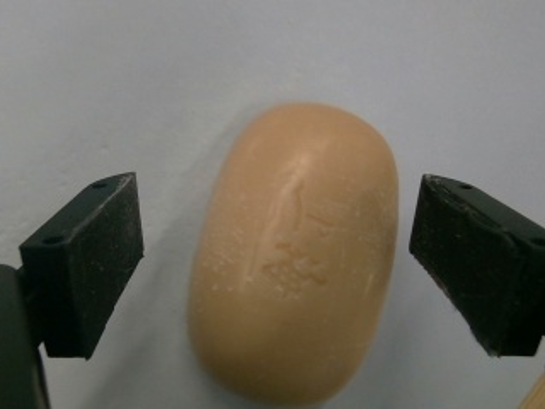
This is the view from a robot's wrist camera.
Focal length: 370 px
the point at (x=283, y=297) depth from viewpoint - 10.4 centimetres.
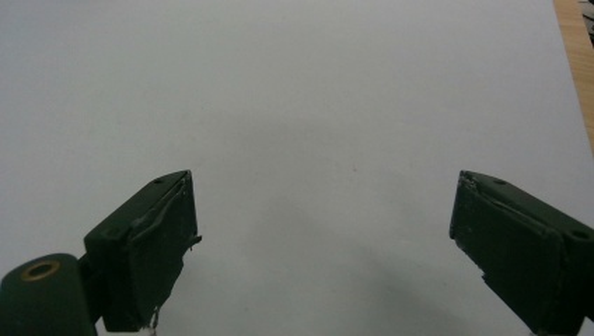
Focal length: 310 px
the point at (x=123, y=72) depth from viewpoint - 18.7 centimetres.
